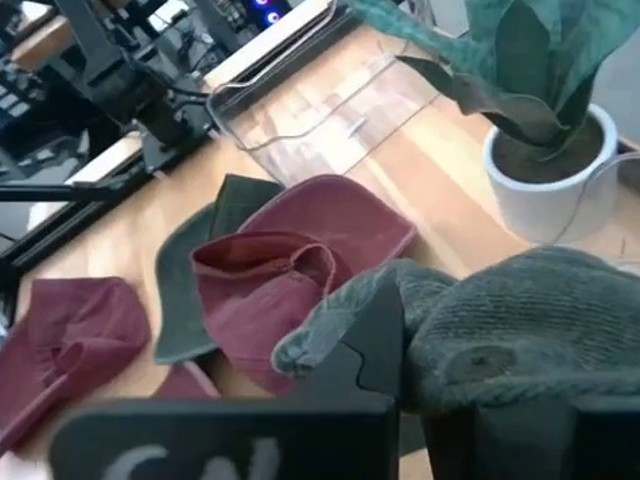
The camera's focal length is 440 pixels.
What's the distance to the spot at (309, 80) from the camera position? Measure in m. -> 0.681 m.
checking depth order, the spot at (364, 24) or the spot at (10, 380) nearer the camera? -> The spot at (10, 380).
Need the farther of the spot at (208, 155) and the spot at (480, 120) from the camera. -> The spot at (208, 155).
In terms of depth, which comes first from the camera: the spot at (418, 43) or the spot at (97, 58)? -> The spot at (418, 43).
